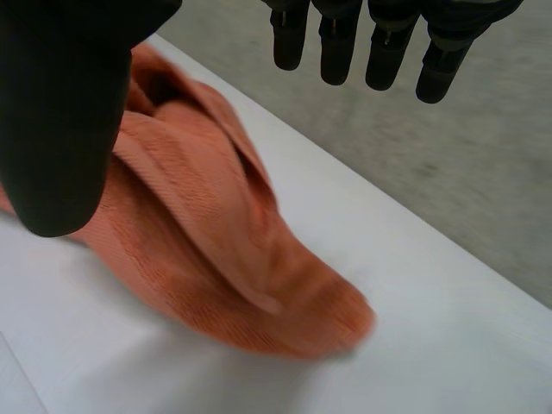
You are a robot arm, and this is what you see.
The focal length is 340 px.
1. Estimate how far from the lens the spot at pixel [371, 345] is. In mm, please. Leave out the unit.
271
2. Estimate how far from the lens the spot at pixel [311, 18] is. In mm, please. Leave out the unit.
605
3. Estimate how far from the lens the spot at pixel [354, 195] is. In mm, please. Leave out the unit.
523
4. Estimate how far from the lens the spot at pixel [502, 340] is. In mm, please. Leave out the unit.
363
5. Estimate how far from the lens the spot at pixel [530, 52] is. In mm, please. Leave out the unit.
447
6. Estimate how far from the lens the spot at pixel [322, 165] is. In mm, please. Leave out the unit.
573
